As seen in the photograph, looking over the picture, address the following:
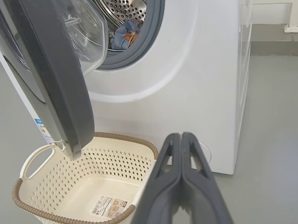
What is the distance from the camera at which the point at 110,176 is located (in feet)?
2.173

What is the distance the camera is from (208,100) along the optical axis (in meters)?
0.467

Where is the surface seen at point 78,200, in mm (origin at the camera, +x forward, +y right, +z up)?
(631, -171, -216)

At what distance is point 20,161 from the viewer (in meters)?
0.794

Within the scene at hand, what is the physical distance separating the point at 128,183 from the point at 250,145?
0.342 m

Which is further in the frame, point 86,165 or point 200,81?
point 86,165

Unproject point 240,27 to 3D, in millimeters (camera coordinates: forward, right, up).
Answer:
(374, 145, 133)

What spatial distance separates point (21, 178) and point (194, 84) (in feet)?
1.321

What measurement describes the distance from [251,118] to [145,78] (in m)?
0.413

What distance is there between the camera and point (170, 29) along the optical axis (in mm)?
426

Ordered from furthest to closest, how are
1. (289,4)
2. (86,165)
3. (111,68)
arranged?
(289,4) → (86,165) → (111,68)

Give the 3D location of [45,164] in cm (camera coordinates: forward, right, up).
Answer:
(58.9, -23.4, -11.9)

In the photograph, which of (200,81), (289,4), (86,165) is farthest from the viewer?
(289,4)

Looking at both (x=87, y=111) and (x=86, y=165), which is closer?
(x=87, y=111)

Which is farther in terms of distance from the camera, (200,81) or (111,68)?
(111,68)

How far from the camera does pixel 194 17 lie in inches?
15.44

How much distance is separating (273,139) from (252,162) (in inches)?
4.25

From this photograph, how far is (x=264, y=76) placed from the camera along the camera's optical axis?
3.062 ft

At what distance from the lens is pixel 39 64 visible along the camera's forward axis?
21.5 cm

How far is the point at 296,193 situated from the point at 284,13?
866 mm

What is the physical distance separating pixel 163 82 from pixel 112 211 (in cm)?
32.0

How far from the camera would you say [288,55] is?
102.1 cm

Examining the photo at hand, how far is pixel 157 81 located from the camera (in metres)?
0.498
